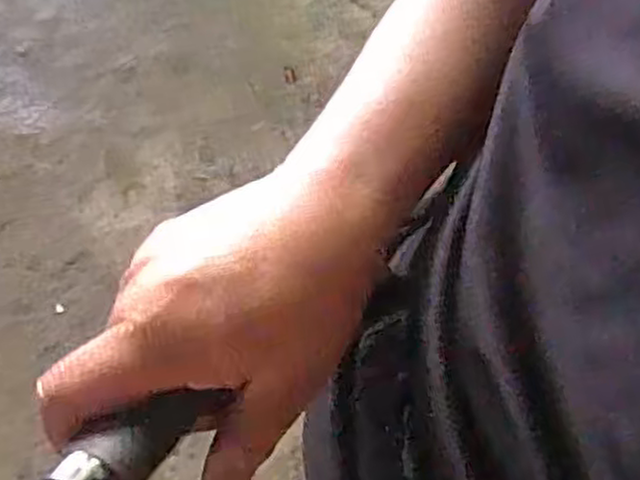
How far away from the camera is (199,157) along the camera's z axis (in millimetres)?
1590

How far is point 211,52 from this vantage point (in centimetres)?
168.3

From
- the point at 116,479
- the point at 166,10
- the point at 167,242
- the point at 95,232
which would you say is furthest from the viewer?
the point at 166,10

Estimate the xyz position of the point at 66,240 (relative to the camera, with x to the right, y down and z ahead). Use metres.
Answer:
(-0.495, -0.002, 1.520)

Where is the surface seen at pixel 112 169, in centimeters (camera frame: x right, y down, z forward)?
(-42.8, -15.0, 159.1)

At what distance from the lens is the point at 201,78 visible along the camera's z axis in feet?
5.467

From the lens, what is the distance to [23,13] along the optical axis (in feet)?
5.683

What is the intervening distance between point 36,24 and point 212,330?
1657mm

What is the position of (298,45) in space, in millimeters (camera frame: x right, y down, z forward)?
(-47, -449, 1685)

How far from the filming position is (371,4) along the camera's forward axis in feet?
5.594

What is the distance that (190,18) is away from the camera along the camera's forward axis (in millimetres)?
1694

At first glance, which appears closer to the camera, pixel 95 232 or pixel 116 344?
pixel 116 344

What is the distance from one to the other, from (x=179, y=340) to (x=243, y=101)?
1425 mm

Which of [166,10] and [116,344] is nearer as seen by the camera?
[116,344]

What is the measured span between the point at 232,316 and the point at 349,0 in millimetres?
1555

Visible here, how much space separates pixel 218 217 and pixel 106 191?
1.266m

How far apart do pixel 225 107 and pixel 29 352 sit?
0.644 m

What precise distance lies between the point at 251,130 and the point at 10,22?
2.020 feet

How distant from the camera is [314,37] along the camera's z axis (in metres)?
1.689

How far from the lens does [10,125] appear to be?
5.345ft

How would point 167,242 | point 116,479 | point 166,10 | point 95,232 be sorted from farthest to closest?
1. point 166,10
2. point 95,232
3. point 167,242
4. point 116,479

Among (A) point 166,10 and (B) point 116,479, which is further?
(A) point 166,10

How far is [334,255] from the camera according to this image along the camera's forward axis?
286 millimetres
